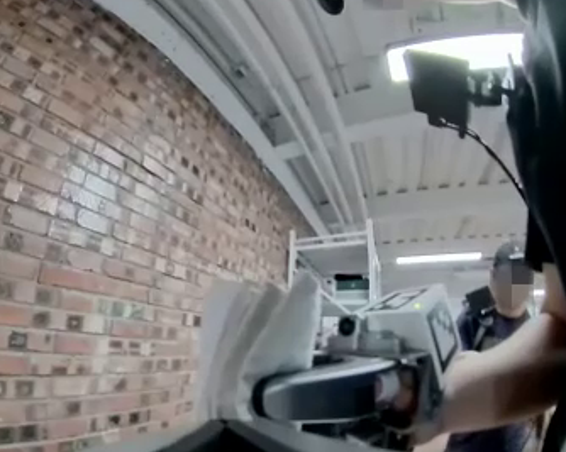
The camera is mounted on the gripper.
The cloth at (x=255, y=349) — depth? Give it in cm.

11.6 centimetres.

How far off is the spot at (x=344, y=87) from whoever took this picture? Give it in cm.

194.0 centimetres.

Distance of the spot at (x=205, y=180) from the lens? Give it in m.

1.217 metres.

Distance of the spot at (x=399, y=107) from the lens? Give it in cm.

180.2 centimetres.

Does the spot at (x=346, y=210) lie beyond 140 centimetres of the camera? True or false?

True.

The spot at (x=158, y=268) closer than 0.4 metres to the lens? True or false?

False.

